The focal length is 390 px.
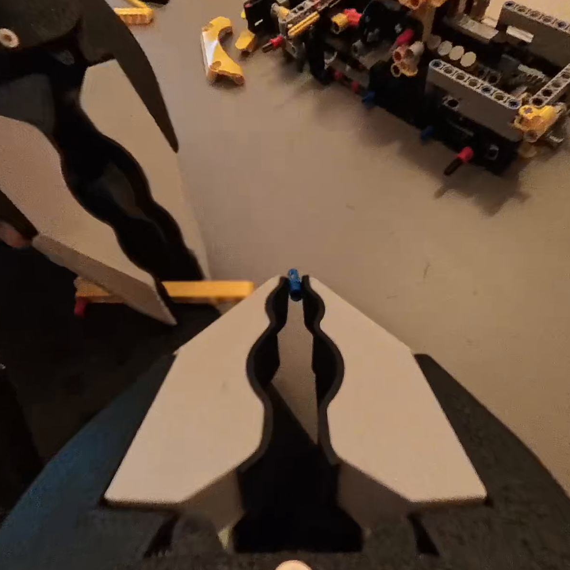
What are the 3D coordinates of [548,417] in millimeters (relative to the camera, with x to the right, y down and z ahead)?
(117, 60, 160)

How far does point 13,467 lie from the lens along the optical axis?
0.214 metres

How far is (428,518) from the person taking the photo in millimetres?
57

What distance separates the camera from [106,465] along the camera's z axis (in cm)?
6.7

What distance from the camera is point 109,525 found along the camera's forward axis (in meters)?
0.058

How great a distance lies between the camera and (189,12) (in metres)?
0.355

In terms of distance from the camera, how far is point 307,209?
0.236 m

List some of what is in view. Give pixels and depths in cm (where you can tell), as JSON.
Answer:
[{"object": "small blue pin", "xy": [293, 284]}, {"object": "yellow beam", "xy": [209, 290], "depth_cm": 17.9}]

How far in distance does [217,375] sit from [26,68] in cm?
14.2

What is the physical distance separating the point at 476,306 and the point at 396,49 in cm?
15.4

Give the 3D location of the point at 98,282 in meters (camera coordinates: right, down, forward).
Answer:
(-0.075, 0.001, 0.161)

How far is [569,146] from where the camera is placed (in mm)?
232

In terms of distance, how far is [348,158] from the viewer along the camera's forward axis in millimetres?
251
